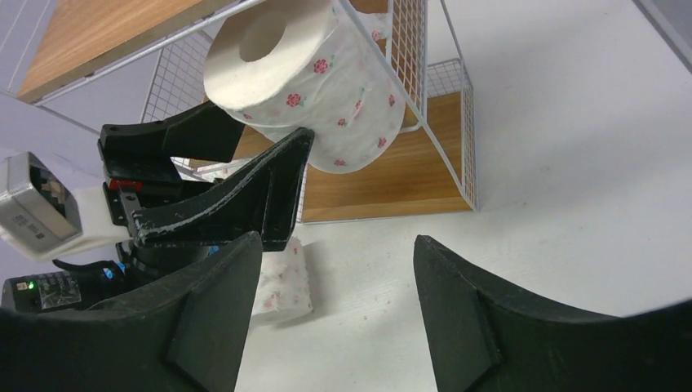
the roll located at column 296, row 75 side relative to gripper (left/right): left
the roll located at column 296, row 75 forward offset from fingertips along the tool axis: 9.8 cm
